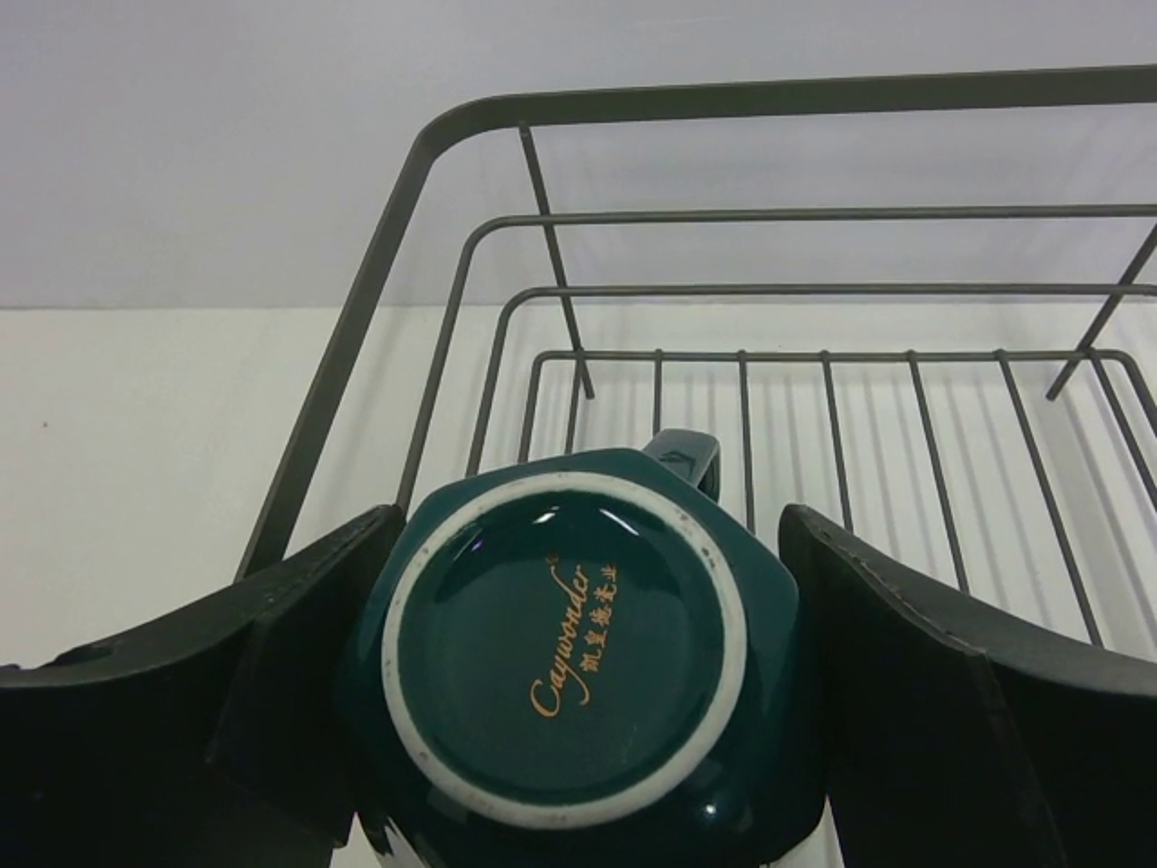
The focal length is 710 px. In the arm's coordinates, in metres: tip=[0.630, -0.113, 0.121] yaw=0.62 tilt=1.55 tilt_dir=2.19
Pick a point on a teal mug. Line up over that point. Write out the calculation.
Teal mug: pixel (581, 677)
Where the gripper would land: (617, 675)
Gap right in the picture ≈ 0.002 m
Gap up in the picture ≈ -0.047 m
Picture right, in the arm's axes = (cos(yaw), sin(yaw)) = (cos(0.62), sin(0.62)) = (0.814, 0.581)
Picture up, in the arm's axes = (-sin(yaw), cos(yaw)) = (-0.581, 0.814)
Move = gap right * picture right + gap up * picture up = 0.002 * (0.814, 0.581) + (-0.047) * (-0.581, 0.814) = (0.029, -0.037) m
New position = tip + move = (0.630, -0.113) + (0.029, -0.037) = (0.659, -0.150) m
Distance to move = sqrt(0.029^2 + (-0.037)^2) = 0.047 m
Lined up before the move (within 0.02 m)? 0.047 >= 0.02, so no
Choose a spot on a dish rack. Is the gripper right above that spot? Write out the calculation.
Dish rack: pixel (1022, 378)
Where the gripper would land: (617, 675)
Gap right in the picture ≈ 0.156 m
Gap up in the picture ≈ 0.105 m
Picture right, in the arm's axes = (cos(yaw), sin(yaw)) = (cos(0.62), sin(0.62)) = (0.814, 0.581)
Picture up, in the arm's axes = (-sin(yaw), cos(yaw)) = (-0.581, 0.814)
Move = gap right * picture right + gap up * picture up = 0.156 * (0.814, 0.581) + 0.105 * (-0.581, 0.814) = (0.066, 0.176) m
New position = tip + move = (0.630, -0.113) + (0.066, 0.176) = (0.696, 0.063) m
Distance to move = sqrt(0.066^2 + 0.176^2) = 0.188 m
Lined up (within 0.02 m)? 0.188 >= 0.02, so no
